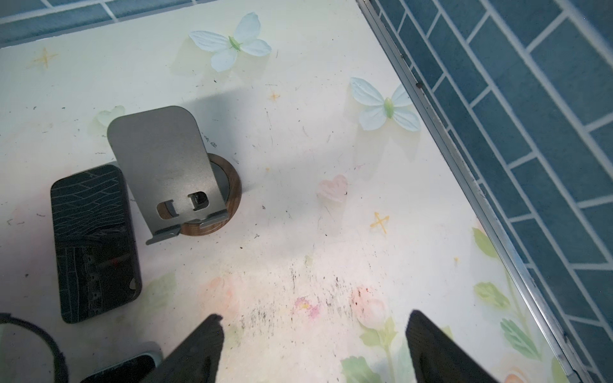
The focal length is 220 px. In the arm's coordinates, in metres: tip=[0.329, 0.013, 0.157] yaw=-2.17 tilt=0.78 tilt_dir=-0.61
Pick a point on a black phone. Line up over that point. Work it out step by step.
Black phone: at (99, 273)
Spot straight below the gripper: (307, 294)
Gap right in the picture ≈ -0.215 m
Gap up in the picture ≈ 0.020 m
Picture right, in the arm's axes = (cos(yaw), sin(yaw)) = (cos(-2.17), sin(-2.17)) = (-0.564, -0.826)
Picture up, in the arm's axes = (-sin(yaw), cos(yaw)) = (0.826, -0.564)
Move = gap right × picture right + gap up × picture up = -0.215 × (-0.564, -0.826) + 0.020 × (0.826, -0.564) = (0.138, 0.166) m
Target = tip + move = (0.329, 0.013) + (0.138, 0.166) = (0.467, 0.179) m
Distance to move = √(0.138² + 0.166²) = 0.216 m
Lined up already (within 0.02 m)? 0.216 ≥ 0.02, so no
